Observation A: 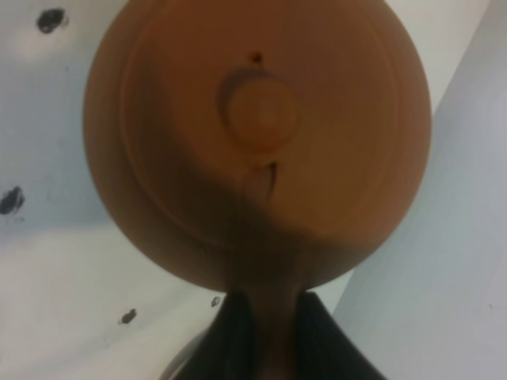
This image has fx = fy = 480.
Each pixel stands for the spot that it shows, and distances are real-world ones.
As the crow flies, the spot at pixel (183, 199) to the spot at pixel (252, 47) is 4.3 cm.
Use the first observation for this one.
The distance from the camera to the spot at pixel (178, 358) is 33.0 cm.
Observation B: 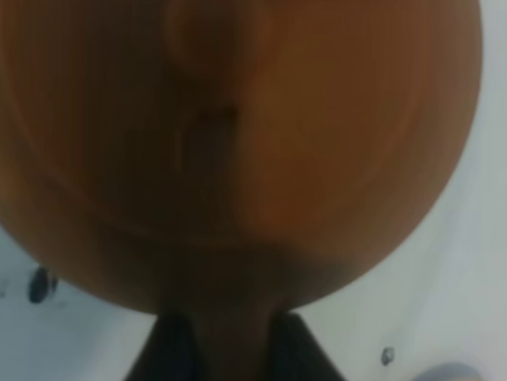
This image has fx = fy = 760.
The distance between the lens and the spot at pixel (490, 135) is 33.5 cm.
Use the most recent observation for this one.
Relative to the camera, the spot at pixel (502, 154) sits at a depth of 34.4 cm.
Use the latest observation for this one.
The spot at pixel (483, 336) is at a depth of 37.6 cm.
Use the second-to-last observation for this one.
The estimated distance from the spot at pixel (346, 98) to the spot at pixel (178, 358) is 25.6 cm.
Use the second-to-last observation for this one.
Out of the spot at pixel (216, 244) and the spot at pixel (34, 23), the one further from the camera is the spot at pixel (34, 23).
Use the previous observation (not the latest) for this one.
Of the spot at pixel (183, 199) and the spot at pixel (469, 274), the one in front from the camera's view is the spot at pixel (183, 199).
